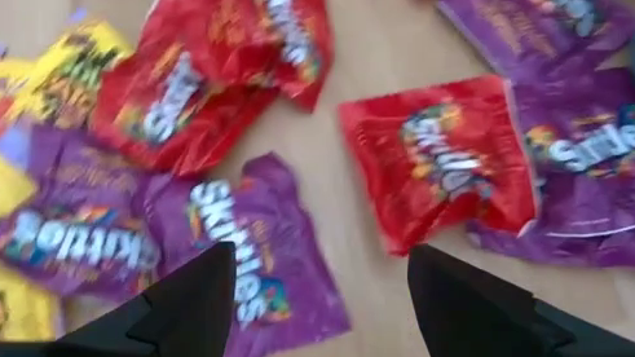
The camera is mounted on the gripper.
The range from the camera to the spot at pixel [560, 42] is 20.2 cm.
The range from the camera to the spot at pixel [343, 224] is 17.8 cm.
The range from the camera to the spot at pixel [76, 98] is 17.4 cm.
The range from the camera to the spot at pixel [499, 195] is 15.9 cm.
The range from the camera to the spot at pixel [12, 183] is 16.2 cm.
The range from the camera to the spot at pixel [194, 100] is 17.5 cm.
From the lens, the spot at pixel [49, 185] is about 16.0 cm away.
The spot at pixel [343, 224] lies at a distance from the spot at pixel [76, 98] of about 12.6 cm.
